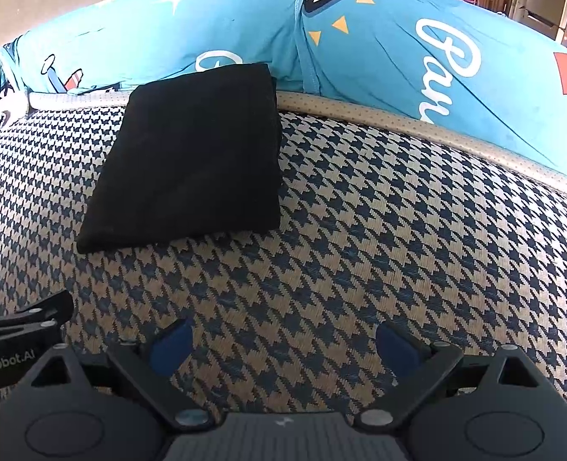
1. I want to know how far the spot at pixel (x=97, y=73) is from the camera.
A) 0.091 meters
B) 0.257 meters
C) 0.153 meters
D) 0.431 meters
D
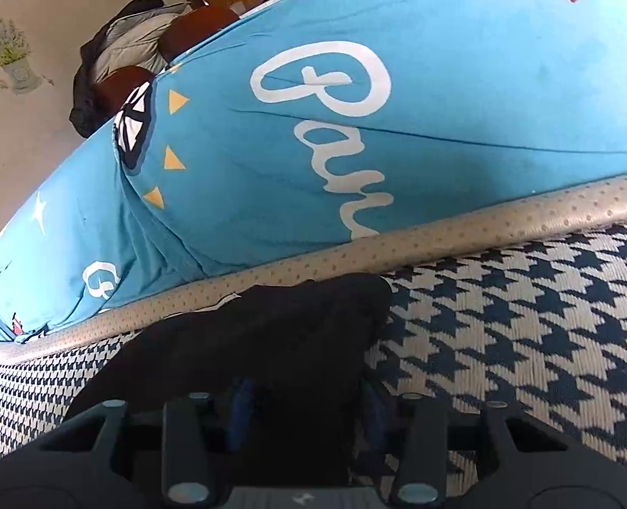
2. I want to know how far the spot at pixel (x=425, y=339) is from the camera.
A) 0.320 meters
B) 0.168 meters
B
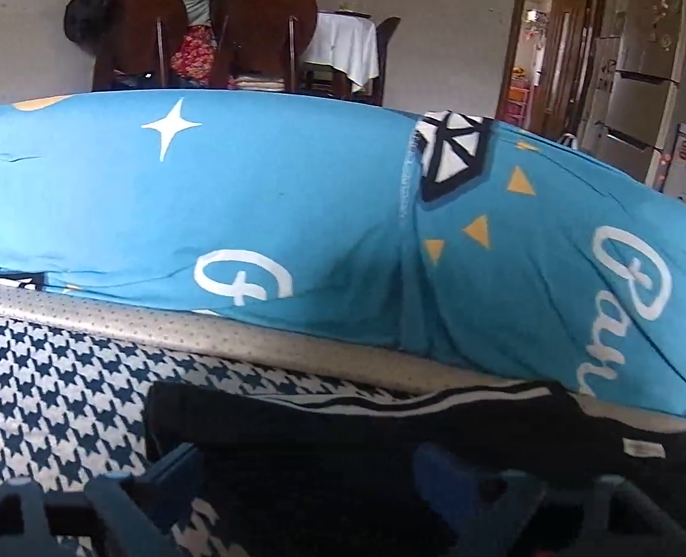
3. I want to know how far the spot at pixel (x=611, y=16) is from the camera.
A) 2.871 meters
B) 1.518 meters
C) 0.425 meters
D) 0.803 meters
A
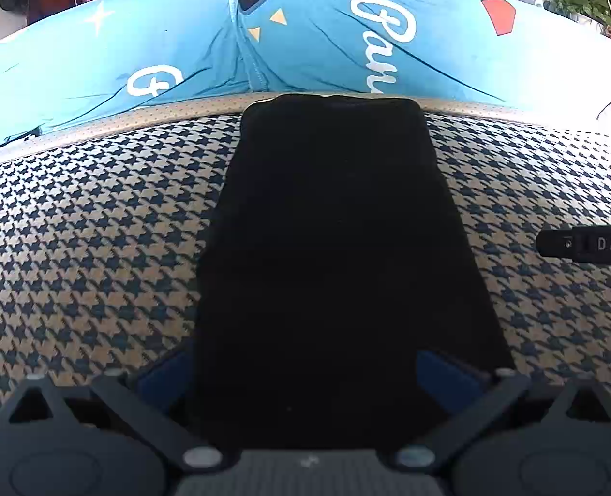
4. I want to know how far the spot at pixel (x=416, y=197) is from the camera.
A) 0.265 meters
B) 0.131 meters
A
